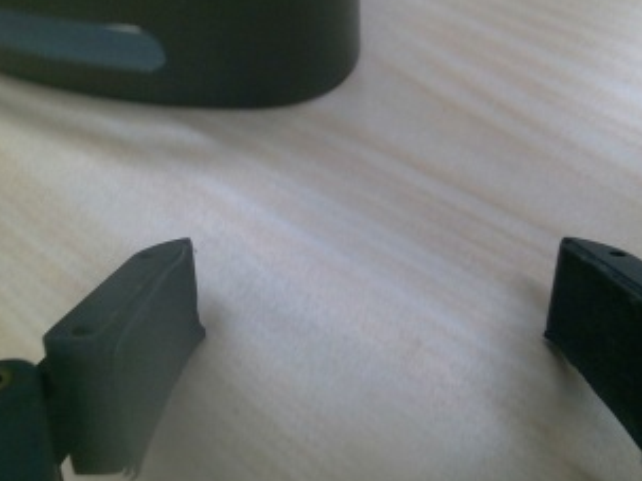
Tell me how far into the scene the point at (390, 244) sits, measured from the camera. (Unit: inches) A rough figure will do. 4 in
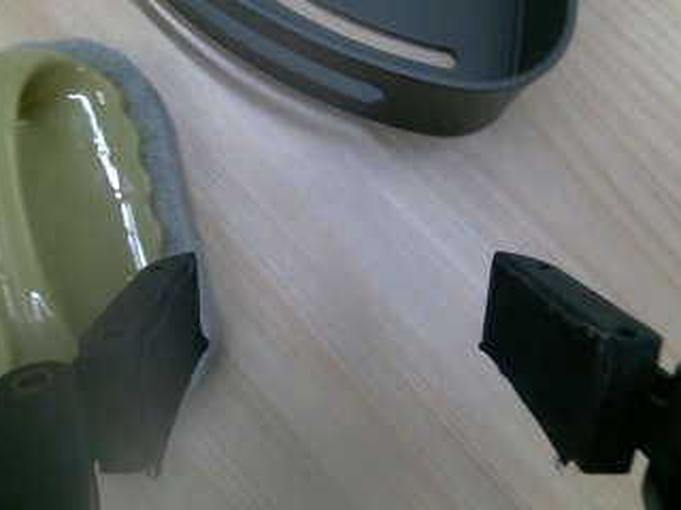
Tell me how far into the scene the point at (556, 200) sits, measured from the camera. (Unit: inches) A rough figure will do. 7 in
